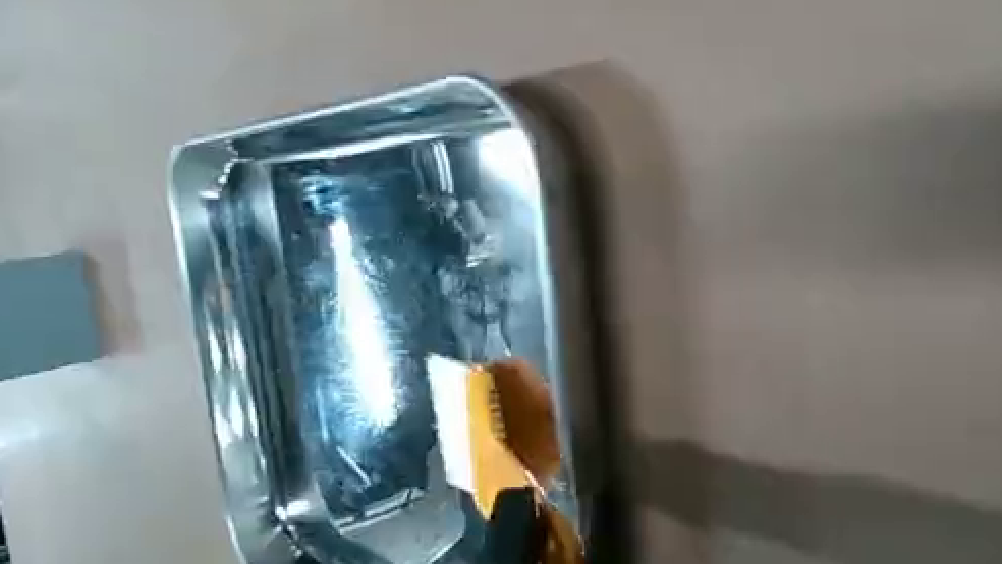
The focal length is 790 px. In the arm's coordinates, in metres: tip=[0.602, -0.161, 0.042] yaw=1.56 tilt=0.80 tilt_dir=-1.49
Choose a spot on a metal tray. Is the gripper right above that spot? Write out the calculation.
Metal tray: at (367, 237)
Where the gripper would land: (701, 455)
Error right in the picture ≈ -0.149 m
Error up in the picture ≈ 0.035 m
Picture right, in the arm's axes = (cos(yaw), sin(yaw)) = (cos(1.56), sin(1.56)) = (0.011, 1.000)
Picture up, in the arm's axes = (-sin(yaw), cos(yaw)) = (-1.000, 0.011)
Move = error right * picture right + error up * picture up = -0.149 * (0.011, 1.000) + 0.035 * (-1.000, 0.011) = (-0.037, -0.149) m
Target = tip + move = (0.602, -0.161) + (-0.037, -0.149) = (0.565, -0.310) m
Length of the move = sqrt((-0.037)^2 + (-0.149)^2) = 0.154 m
Lined up (within 0.02 m)? 0.154 >= 0.02, so no
